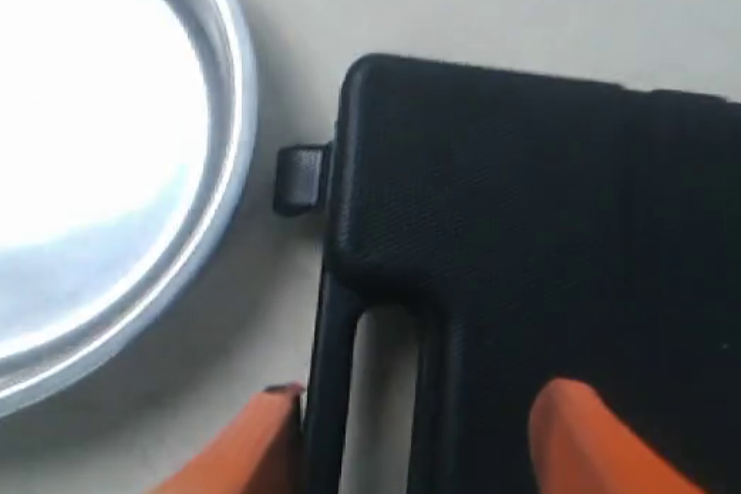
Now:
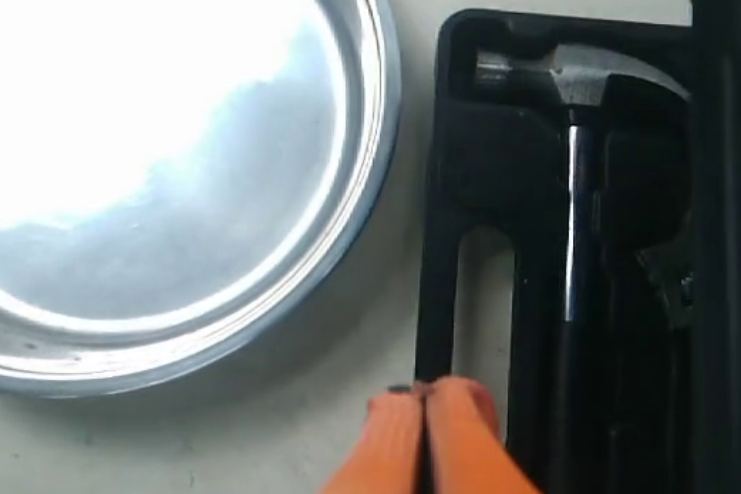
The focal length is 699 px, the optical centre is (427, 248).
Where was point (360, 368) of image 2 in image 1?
[225, 400]
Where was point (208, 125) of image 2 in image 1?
[58, 142]
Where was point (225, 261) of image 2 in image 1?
[74, 287]
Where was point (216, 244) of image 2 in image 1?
[65, 269]
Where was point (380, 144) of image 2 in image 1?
[237, 158]
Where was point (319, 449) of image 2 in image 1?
hidden
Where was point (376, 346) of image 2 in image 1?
[243, 376]
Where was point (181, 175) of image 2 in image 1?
[27, 196]
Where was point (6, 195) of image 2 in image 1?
out of view
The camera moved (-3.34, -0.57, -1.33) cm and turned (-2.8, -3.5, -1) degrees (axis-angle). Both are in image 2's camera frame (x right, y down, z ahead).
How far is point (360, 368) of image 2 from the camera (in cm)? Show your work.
Same point in image 1: (225, 400)
Lens distortion: small
Corrected for the turn = (225, 400) rotated by (2.8, 3.5, 1) degrees = (270, 359)
Parallax in x = 270 - 360 = -90 px
Pixels from centre = 270 - 427 = -157 px
Depth = (focal length * move right - pixels from centre * move ahead) / parallax = (699 * (-3.34) - (-157) * (-1.33)) / (-90) = (-2334.66 - 208.81) / (-90) = -2543.47 / (-90) = 28.3 cm
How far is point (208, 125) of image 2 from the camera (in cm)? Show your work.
Same point in image 1: (58, 142)
Lens distortion: small
Corrected for the turn = (58, 142) rotated by (2.8, 3.5, 1) degrees = (110, 104)
Parallax in x = 110 - 208 = -98 px
Pixels from centre = 110 - 427 = -317 px
Depth = (focal length * move right - pixels from centre * move ahead) / parallax = (699 * (-3.34) - (-317) * (-1.33)) / (-98) = (-2334.66 - 421.61) / (-98) = -2756.27 / (-98) = 28.1 cm
